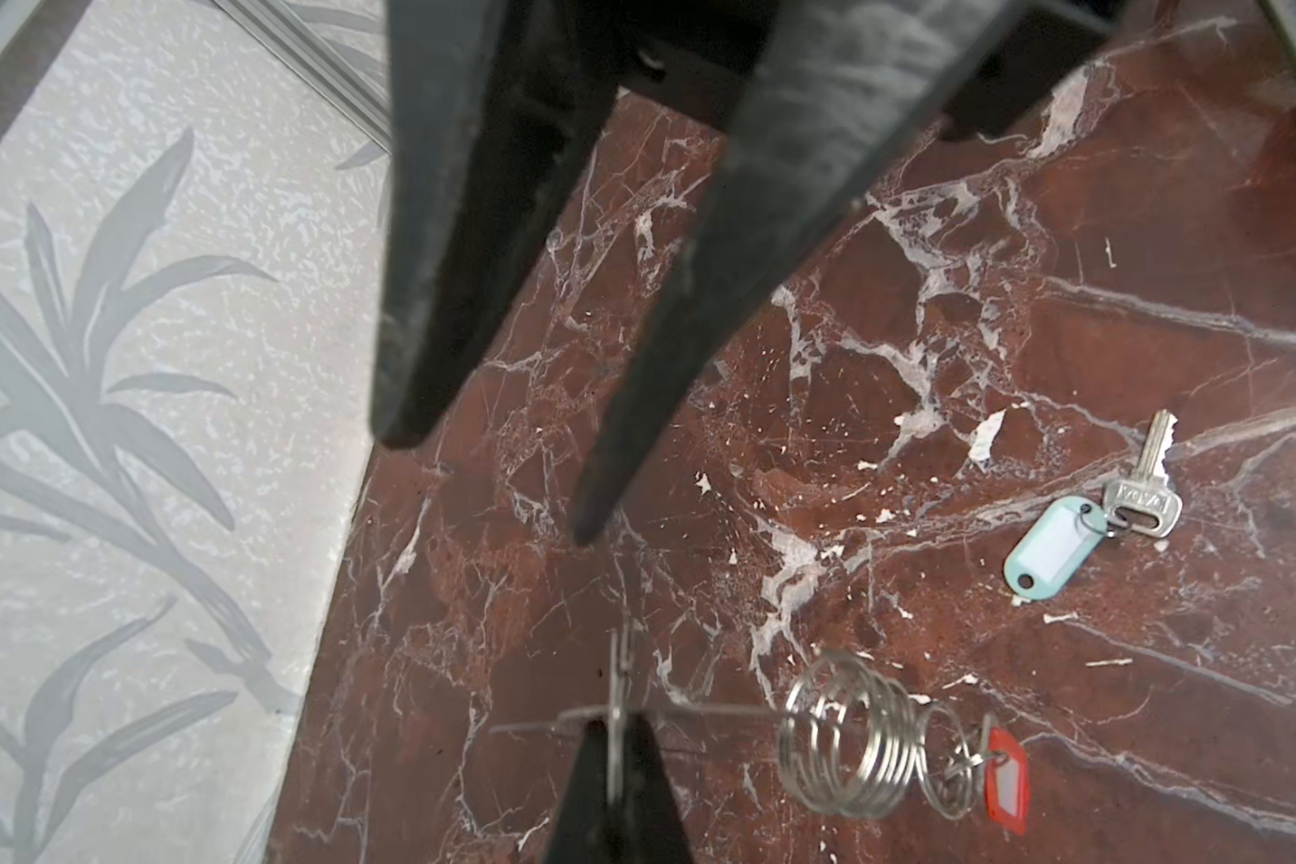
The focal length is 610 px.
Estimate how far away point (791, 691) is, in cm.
31.1
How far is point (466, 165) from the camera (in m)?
0.071
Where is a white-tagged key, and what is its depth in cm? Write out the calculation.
Pixel: (1139, 497)
Endpoints: (1134, 530), (1168, 412)
Size in the image = √((1168 − 1134)² + (530 − 412)²) = 123 px
Real size ≈ 5.2 cm
Distance = focal length × real size / size in the image = 610 × 5.2 / 123 = 25.8 cm
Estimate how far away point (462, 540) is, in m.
0.503
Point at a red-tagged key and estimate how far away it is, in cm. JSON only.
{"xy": [1006, 761], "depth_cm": 25.2}
